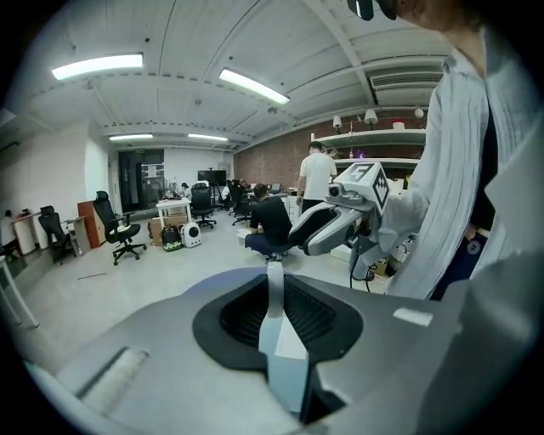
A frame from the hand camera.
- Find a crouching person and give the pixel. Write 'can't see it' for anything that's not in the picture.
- [270, 223]
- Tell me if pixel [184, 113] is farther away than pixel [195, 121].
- no
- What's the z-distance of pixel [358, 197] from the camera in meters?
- It's roughly 0.18 m from the lens.
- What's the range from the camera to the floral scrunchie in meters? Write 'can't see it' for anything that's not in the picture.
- can't see it
